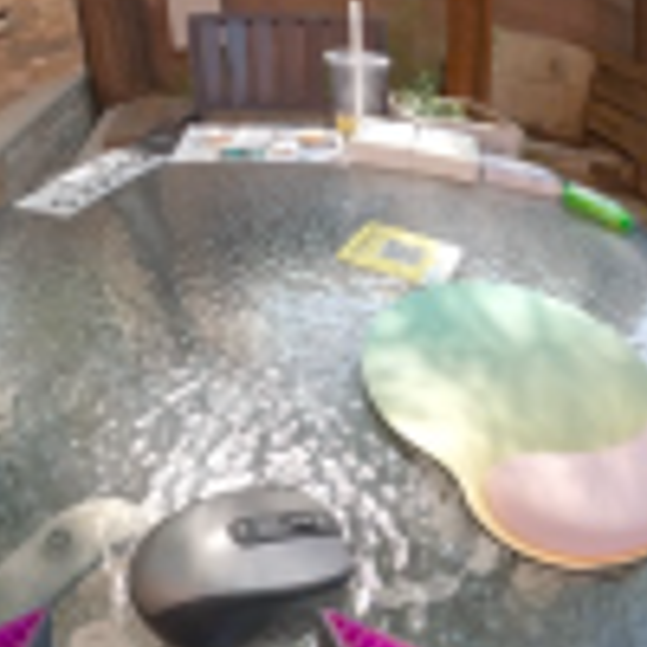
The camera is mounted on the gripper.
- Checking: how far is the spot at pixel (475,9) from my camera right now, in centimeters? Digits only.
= 208.0
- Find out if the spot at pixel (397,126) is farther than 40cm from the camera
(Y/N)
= Y.
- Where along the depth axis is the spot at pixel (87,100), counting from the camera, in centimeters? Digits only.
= 286.6
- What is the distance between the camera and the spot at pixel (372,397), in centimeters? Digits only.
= 32.2
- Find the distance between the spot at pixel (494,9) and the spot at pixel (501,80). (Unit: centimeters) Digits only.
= 51.4
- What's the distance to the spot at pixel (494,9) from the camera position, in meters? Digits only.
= 3.194
